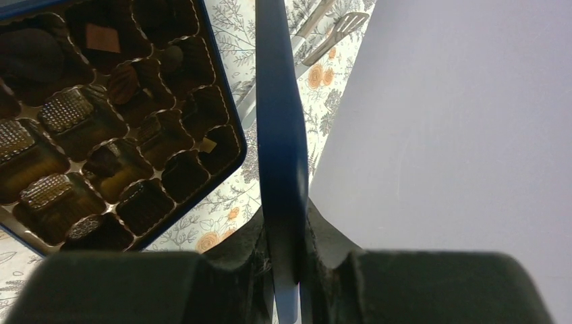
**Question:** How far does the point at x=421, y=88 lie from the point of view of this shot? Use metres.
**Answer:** approx. 0.555 metres

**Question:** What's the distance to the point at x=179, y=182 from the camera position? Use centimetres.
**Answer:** approx. 27.6 centimetres

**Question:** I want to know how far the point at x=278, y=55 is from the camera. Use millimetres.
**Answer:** approx. 93 millimetres

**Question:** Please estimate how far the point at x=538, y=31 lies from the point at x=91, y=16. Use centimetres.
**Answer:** approx. 60.8 centimetres

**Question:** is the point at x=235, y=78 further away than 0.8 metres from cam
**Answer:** no

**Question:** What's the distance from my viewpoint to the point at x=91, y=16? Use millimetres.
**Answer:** approx. 186 millimetres

